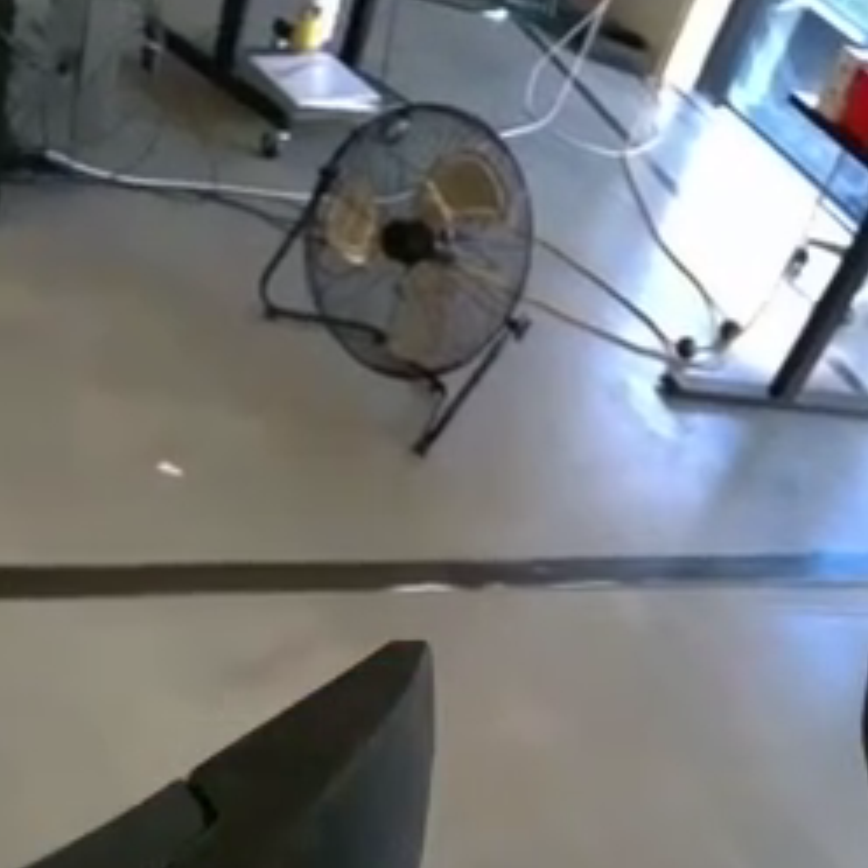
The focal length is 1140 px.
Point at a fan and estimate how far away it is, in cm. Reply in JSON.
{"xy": [411, 232], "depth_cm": 227.8}
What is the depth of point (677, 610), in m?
2.224
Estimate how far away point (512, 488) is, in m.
2.331
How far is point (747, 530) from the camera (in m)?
2.552
